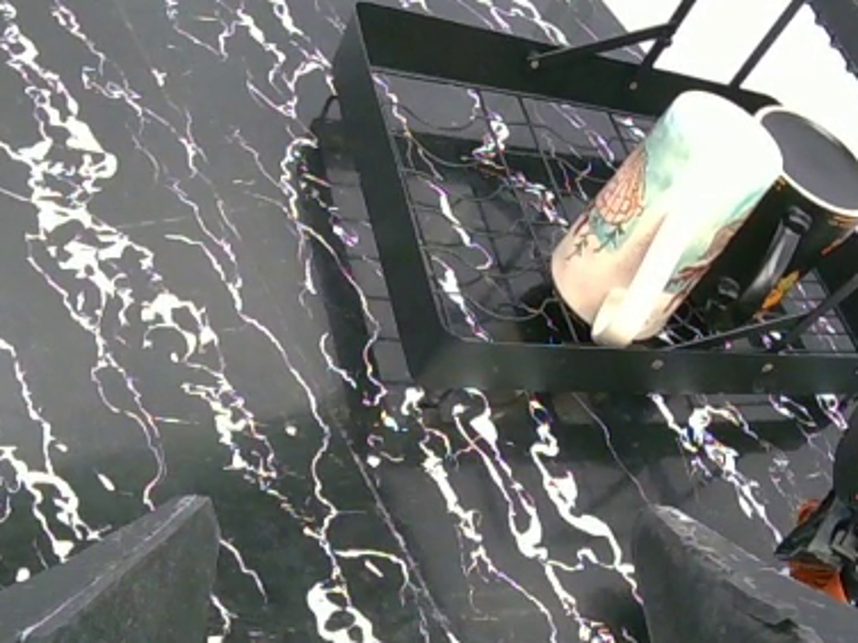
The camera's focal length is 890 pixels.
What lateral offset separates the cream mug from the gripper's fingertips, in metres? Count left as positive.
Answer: -0.139
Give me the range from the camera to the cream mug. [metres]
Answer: 0.513
